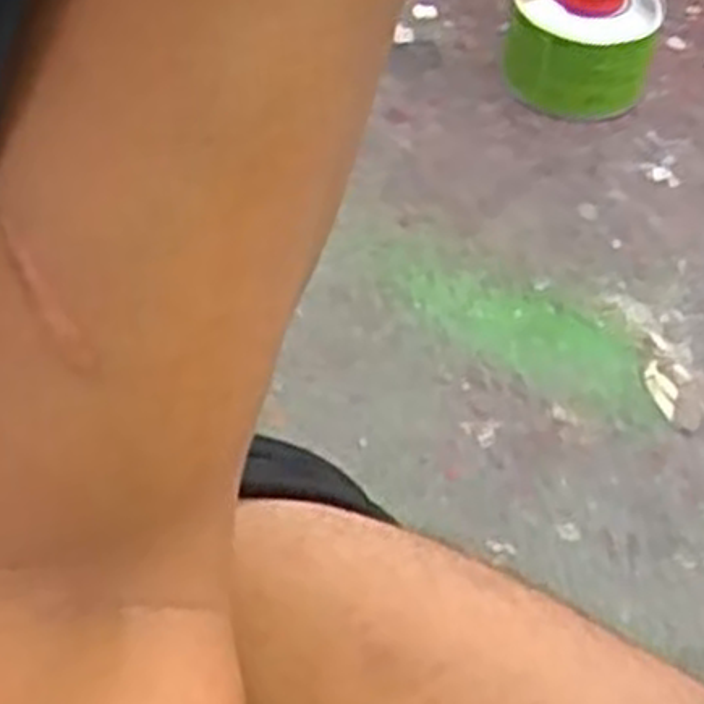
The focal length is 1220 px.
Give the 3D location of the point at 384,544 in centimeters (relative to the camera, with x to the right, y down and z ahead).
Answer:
(0.9, 5.2, 33.0)

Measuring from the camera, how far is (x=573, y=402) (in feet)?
2.136

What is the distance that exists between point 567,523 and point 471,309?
0.150 metres

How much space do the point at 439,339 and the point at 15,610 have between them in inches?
17.23

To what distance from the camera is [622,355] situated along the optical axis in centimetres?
67.6

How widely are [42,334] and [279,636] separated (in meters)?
0.112

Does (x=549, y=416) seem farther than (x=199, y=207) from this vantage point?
Yes

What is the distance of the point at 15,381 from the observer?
23.6cm

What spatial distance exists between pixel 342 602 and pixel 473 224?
474mm

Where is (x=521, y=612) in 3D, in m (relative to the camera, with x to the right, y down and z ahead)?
(0.042, 0.065, 0.300)

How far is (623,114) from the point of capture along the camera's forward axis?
82.3 centimetres

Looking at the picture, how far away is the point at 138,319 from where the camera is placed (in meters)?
0.230

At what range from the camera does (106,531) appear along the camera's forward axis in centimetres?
25.3

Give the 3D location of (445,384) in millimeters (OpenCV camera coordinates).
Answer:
(51, 18, 661)

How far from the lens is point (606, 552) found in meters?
0.593

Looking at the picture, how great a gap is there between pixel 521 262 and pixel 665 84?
221 mm

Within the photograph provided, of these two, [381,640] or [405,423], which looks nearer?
[381,640]

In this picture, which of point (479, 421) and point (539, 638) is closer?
point (539, 638)

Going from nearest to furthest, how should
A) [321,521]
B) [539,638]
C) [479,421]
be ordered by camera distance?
1. [539,638]
2. [321,521]
3. [479,421]

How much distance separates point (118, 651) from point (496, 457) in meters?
0.384

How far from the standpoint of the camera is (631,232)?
746mm

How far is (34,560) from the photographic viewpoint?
0.263 meters

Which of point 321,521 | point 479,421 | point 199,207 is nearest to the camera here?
point 199,207
